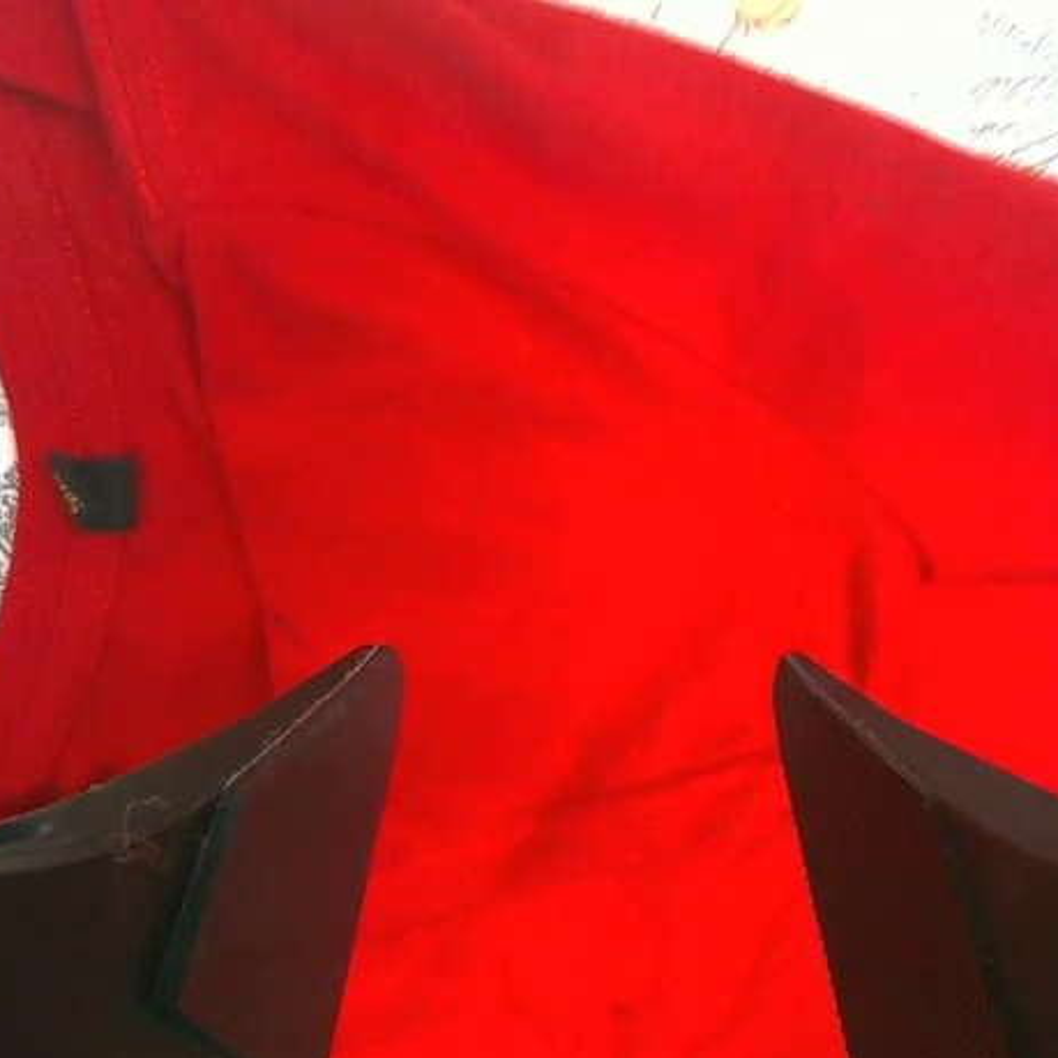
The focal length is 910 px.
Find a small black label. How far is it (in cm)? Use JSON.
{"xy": [95, 485], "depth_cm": 19.3}
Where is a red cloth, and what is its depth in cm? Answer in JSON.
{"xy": [547, 351], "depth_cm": 21.3}
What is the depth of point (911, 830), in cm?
8.6
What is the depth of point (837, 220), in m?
0.22
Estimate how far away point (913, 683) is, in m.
0.27
